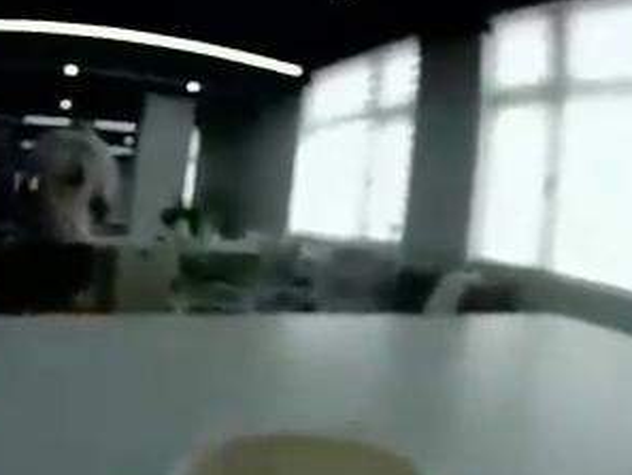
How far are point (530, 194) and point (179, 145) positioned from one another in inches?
172.03

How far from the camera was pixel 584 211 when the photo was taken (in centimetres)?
226.0

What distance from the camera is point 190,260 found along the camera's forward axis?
10.508ft

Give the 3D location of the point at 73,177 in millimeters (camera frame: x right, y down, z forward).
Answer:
(-1300, -371, 2200)

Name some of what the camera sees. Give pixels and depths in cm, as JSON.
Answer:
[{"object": "white table", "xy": [128, 416], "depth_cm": 42.5}]

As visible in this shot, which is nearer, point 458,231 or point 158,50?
point 458,231

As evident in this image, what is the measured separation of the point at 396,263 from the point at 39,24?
346.4 centimetres

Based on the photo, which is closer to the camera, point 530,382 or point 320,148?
point 530,382

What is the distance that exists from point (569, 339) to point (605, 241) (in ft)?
3.988

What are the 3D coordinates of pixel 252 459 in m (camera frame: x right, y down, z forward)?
(-0.017, 0.059, 0.111)

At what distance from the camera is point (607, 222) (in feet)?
6.979

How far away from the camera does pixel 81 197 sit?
224.8cm

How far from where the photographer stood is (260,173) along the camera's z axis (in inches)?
218.22

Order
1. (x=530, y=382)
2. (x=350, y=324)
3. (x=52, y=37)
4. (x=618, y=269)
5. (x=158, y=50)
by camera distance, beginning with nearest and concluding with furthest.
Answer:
(x=530, y=382) < (x=350, y=324) < (x=618, y=269) < (x=52, y=37) < (x=158, y=50)

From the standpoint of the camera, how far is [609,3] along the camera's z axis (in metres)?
2.072

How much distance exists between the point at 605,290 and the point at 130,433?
244.4 centimetres

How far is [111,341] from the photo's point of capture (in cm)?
69.1

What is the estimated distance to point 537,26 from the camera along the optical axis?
2.551m
